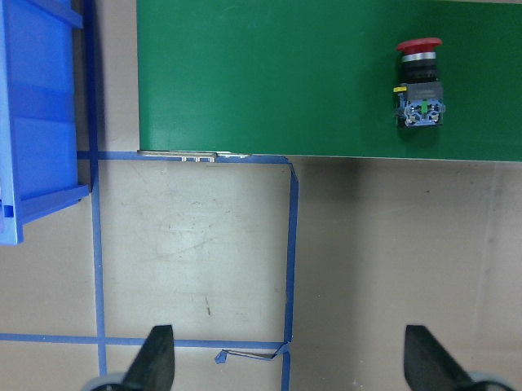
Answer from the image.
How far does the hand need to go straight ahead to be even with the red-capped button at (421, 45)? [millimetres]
205 millimetres or so.
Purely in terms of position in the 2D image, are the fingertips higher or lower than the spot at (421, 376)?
In the 2D image, the fingertips appear higher than the spot at (421, 376).
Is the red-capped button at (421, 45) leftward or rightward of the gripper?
Right, judging by the image.
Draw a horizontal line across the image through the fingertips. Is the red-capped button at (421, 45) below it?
No.
